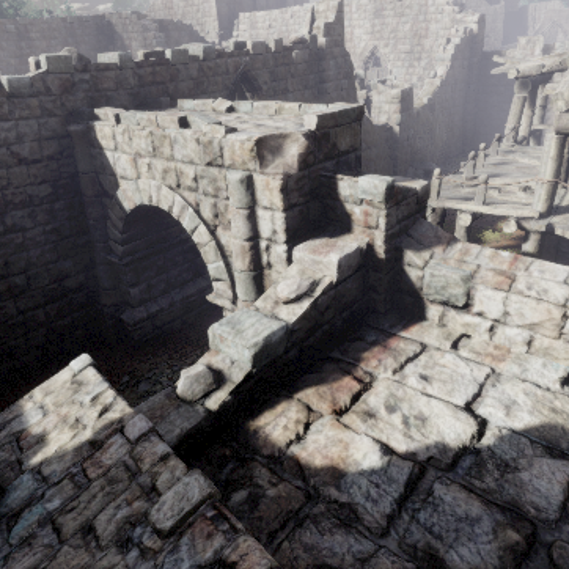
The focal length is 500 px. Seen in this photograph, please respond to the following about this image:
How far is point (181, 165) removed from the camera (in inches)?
318

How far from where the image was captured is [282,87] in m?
14.8

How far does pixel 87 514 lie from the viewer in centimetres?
363

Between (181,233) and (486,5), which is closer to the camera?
(181,233)

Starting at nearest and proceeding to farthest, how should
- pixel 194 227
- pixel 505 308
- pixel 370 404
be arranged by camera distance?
1. pixel 370 404
2. pixel 505 308
3. pixel 194 227

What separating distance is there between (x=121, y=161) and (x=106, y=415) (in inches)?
237

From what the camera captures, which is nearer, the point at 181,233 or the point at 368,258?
the point at 368,258

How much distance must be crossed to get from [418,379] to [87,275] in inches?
305

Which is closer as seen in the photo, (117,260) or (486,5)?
(117,260)

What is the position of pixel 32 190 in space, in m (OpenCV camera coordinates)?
(-4.90, -1.85, 9.60)

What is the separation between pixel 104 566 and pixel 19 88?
28.3 feet

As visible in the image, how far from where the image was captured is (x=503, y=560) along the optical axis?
4.31m

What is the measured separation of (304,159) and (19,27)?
27160 mm

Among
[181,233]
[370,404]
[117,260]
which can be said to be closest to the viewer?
[370,404]

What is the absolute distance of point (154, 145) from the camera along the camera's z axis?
27.4 ft

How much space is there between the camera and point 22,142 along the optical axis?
362 inches

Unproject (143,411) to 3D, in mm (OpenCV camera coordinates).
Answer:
(-1544, 1348, 5731)

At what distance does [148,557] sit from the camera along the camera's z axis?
3149 mm

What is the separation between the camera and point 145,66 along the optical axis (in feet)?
35.3

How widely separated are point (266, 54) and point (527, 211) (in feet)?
27.0

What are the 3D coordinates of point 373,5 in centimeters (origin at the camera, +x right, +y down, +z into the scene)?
(544, -1714, 2893)

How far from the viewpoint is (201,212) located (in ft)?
26.9

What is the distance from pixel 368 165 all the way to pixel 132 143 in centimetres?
1310
